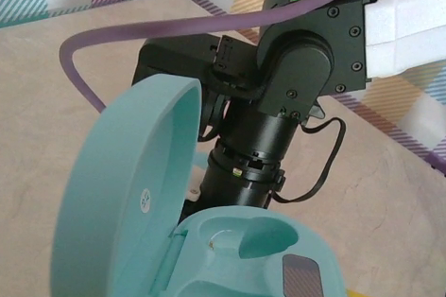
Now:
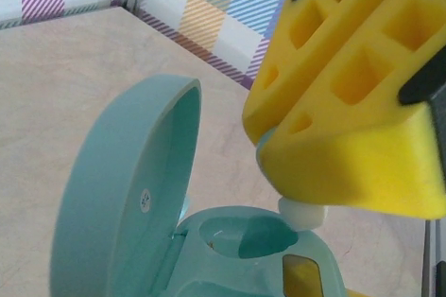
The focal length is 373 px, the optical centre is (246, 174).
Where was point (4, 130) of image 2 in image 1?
[74, 99]
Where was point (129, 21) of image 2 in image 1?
[185, 4]
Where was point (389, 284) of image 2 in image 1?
[417, 260]
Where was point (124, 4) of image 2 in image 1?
out of view
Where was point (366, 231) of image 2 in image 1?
[399, 210]
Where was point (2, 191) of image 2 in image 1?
[72, 150]
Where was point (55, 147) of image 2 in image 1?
hidden
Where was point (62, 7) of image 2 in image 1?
out of view
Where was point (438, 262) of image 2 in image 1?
out of view
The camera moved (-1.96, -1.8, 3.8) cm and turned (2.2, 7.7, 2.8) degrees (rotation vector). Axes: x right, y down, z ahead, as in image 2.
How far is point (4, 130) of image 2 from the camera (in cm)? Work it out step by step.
Same point in image 1: (74, 99)
Lens distortion: small
Without the rotation = (74, 99) rotated by (-2.2, -7.7, -2.8) degrees = (7, 119)
Disparity in y = 119 - 130 = -11 px
Pixels from centre = 119 - 174 = -55 px
Depth = (focal length · move down - pixels from centre · move ahead) / disparity = (373 · (-1.8) - (-55) · 3.8) / (-11) = (-671.4 - (-209)) / (-11) = -462.4 / (-11) = 42.0 cm
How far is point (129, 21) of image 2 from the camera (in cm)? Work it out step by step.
Same point in image 1: (185, 4)
Lens distortion: small
Without the rotation = (185, 4) rotated by (-2.2, -7.7, -2.8) degrees = (125, 20)
Disparity in x = 125 - 129 = -4 px, too small to triangulate
Depth ≈ 71.3 cm
